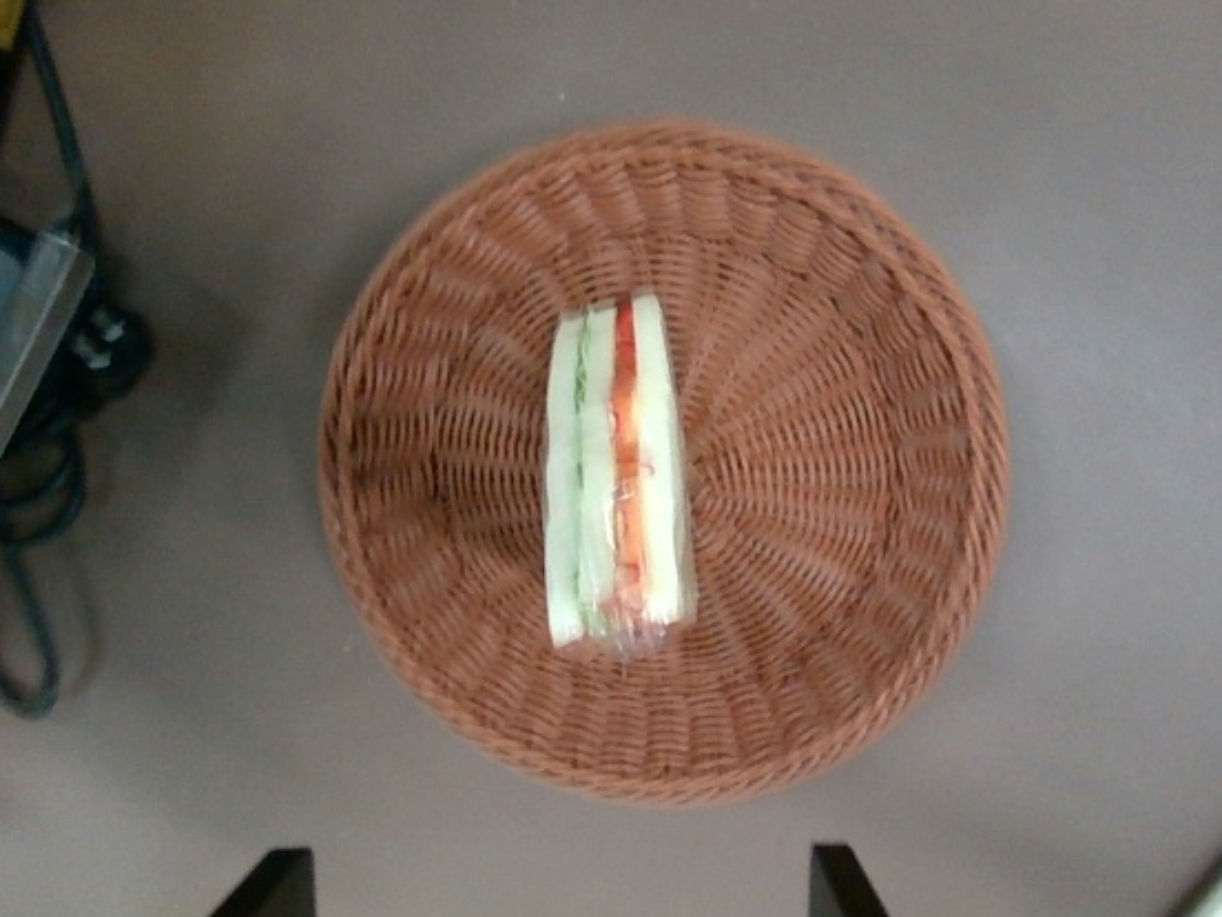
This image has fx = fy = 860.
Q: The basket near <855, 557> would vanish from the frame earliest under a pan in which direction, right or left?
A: left
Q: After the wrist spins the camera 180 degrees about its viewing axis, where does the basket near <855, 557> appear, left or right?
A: left
